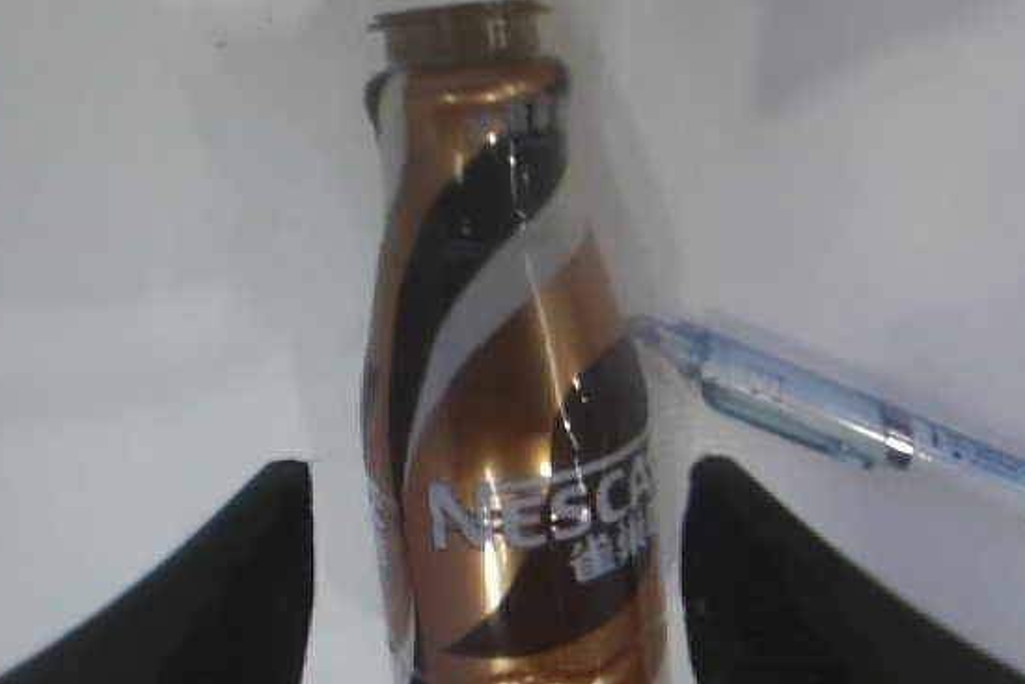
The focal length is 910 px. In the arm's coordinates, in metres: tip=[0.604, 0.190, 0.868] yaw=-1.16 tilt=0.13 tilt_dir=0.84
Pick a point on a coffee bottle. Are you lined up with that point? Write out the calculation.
Coffee bottle: at (509, 427)
Where the gripper would land: (508, 421)
Error right in the image ≈ 0.000 m
Error up in the image ≈ -0.001 m
Image right, in the arm's axes = (cos(yaw), sin(yaw)) = (cos(-1.16), sin(-1.16)) = (0.399, -0.917)
Image up, in the arm's axes = (-sin(yaw), cos(yaw)) = (0.917, 0.399)
Move = error right × image right + error up × image up = 0.000 × (0.399, -0.917) + (-0.001) × (0.917, 0.399) = (-0.001, 0.000) m
New position = tip + move = (0.604, 0.190) + (-0.001, 0.000) = (0.603, 0.190) m
Distance to move = √((-0.001)² + 0.000²) = 0.001 m
Lined up (within 0.02 m)? 0.001 < 0.02, so yes
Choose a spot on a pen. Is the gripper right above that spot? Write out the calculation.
Pen: at (873, 427)
Where the gripper would land: (508, 421)
Error right in the image ≈ 0.078 m
Error up in the image ≈ -0.019 m
Image right, in the arm's axes = (cos(yaw), sin(yaw)) = (cos(-1.16), sin(-1.16)) = (0.399, -0.917)
Image up, in the arm's axes = (-sin(yaw), cos(yaw)) = (0.917, 0.399)
Move = error right × image right + error up × image up = 0.078 × (0.399, -0.917) + (-0.019) × (0.917, 0.399) = (0.014, -0.079) m
New position = tip + move = (0.604, 0.190) + (0.014, -0.079) = (0.618, 0.111) m
Distance to move = √(0.014² + (-0.079)²) = 0.080 m
Lined up (within 0.02 m)? 0.080 ≥ 0.02, so no
